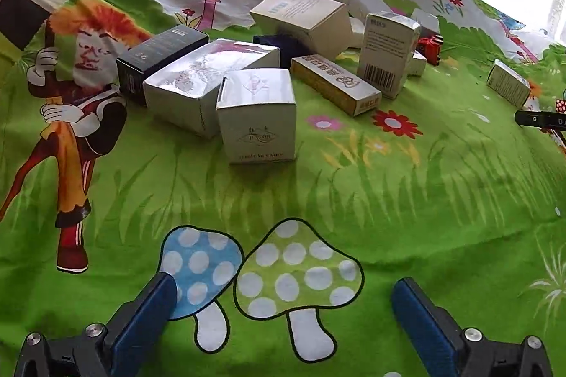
Let's figure out how wide the square white box seen at (257, 116) is. In meters, please. A rough figure will do. Just the number.
Answer: 0.04
Between the square white box seen at (257, 116) and the barcode seen at (380, 78), which is nearer the lens?
Answer: square white box
Need the closer of the black box seen at (160, 57) and the long silvery box seen at (206, 85) to the camera.
Answer: long silvery box
Tell me: the bright cartoon tablecloth seen at (331, 198) or the yellow box seen at (335, 85), which is nearer the camera?
Answer: bright cartoon tablecloth
